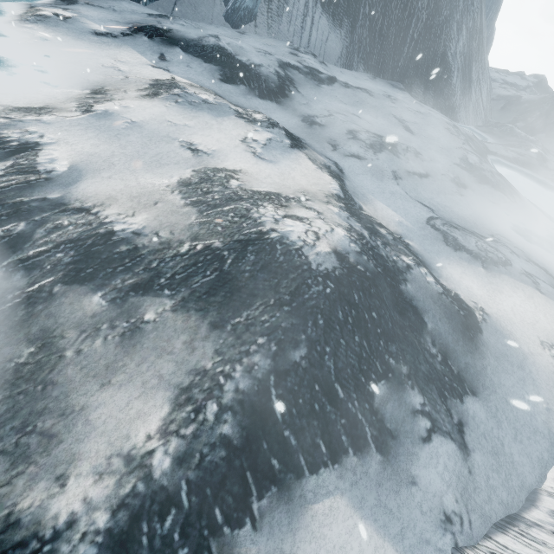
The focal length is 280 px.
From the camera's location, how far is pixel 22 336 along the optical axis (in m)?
2.01

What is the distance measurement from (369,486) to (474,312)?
2737 mm

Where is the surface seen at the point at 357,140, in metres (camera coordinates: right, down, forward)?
(1.99, -3.35, 6.81)

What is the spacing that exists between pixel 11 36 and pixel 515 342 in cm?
1055

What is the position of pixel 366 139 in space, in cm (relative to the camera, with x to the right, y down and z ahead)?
(226, -346, 699)

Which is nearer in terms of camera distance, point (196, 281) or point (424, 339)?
point (196, 281)

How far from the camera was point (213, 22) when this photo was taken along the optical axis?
11750 mm

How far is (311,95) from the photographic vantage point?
880 cm

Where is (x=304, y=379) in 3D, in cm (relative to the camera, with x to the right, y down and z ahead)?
(20, 75, 203)

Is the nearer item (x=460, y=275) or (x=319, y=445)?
(x=319, y=445)

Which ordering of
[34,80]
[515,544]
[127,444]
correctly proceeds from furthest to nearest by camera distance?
1. [34,80]
2. [515,544]
3. [127,444]

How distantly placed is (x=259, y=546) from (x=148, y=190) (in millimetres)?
3235

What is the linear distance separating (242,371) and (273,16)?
15934mm

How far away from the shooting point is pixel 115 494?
1518 millimetres

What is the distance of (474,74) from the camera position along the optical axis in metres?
17.2

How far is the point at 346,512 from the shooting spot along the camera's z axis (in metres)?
1.81

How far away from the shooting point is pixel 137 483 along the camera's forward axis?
1556 millimetres

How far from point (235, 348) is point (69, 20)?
9782 mm

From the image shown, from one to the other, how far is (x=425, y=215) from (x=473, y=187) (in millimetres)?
4019

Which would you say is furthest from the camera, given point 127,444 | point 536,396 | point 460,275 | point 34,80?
point 34,80

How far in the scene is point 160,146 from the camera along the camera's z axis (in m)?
3.85

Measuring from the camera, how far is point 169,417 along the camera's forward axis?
5.77 feet

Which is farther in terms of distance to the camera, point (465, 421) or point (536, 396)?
point (536, 396)
